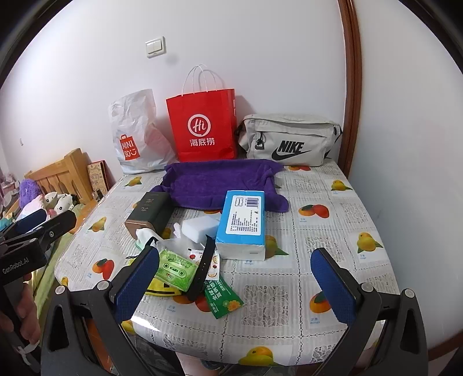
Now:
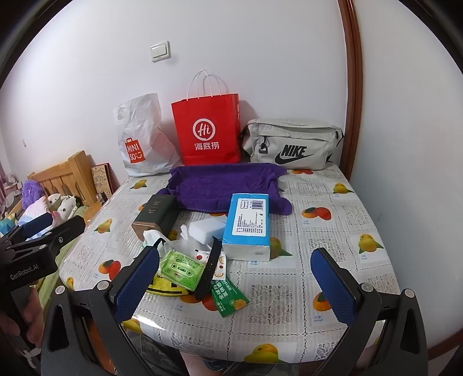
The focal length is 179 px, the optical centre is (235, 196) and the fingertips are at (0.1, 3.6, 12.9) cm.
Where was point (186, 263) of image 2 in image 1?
[178, 263]
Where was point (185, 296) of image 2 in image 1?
[178, 296]
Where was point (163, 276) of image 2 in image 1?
[155, 276]
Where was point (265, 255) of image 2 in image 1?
[260, 254]
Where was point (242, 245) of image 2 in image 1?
[236, 244]
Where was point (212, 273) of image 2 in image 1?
[205, 273]
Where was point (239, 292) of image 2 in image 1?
[233, 293]
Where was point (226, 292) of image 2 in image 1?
[220, 293]
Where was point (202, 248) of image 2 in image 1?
[196, 247]
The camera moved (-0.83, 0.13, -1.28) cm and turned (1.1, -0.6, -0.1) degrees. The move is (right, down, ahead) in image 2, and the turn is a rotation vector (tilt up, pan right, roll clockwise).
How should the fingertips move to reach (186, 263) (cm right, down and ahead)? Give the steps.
In image 1: (178, 263)
Lens distortion: small
Corrected for the turn = (178, 263) rotated by (-1.1, 0.6, 0.1) degrees = (180, 267)
Shift in x = 180 - 186 = -6 px, too small to triangulate
Depth ≈ 29.4 cm
Right of the camera ≈ -8.8 cm
Down from the camera ≈ 12.0 cm
From the fingertips = (right, down, depth) - fingertips = (-8.8, 12.0, 29.4) - (0.1, 3.6, 12.9) = (-8.9, 8.4, 16.5) cm
Would closing now pinch that exact spot? no
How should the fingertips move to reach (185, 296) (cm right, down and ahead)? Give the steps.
In image 1: (178, 296)
Lens distortion: too large to triangulate
Depth ≈ 28.7 cm
Right of the camera ≈ -9.4 cm
Down from the camera ≈ 18.7 cm
From the fingertips = (right, down, depth) - fingertips = (-9.4, 18.7, 28.7) - (0.1, 3.6, 12.9) = (-9.5, 15.1, 15.8) cm
Would closing now pinch that exact spot? no
